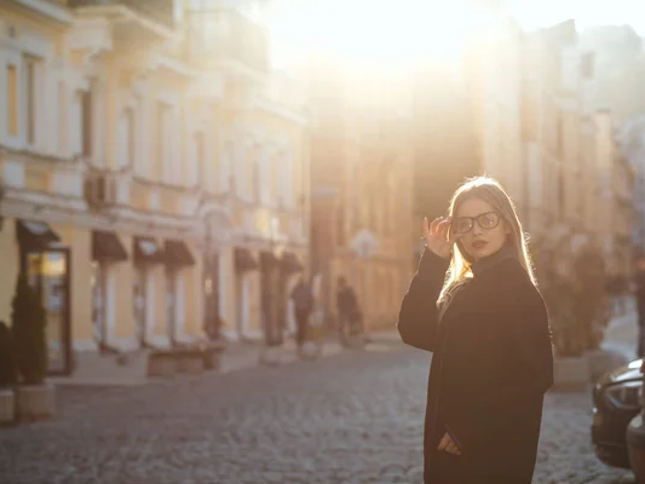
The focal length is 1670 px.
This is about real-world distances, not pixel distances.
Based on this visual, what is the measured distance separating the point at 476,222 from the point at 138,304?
32.1 metres

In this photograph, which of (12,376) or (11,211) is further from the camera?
(11,211)

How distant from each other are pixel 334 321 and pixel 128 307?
21429mm

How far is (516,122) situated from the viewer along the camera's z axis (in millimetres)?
78034

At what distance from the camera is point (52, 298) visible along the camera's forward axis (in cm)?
2988

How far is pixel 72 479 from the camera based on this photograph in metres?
12.1

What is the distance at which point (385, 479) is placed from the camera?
11897mm

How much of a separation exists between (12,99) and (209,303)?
13.1 m

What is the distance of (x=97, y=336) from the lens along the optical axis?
112ft

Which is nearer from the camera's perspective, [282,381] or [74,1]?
[282,381]

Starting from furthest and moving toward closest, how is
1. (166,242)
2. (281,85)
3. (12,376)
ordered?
1. (281,85)
2. (166,242)
3. (12,376)

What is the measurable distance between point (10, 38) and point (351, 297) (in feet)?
47.0

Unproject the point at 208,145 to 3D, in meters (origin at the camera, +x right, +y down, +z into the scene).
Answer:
(-2.92, -2.47, 42.95)

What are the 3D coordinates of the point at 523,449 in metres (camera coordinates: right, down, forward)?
(0.65, 0.67, 5.37)

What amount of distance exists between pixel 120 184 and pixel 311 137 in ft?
76.5

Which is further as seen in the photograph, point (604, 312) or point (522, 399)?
point (604, 312)

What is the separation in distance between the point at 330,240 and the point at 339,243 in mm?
383

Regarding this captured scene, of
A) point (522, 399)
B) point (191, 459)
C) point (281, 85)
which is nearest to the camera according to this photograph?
point (522, 399)

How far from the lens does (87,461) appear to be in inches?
530

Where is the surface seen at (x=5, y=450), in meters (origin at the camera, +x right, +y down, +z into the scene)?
(-2.73, 1.80, 14.42)

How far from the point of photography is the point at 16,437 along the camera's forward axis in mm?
15814

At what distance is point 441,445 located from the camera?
5.34 meters

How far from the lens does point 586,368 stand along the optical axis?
22364 millimetres
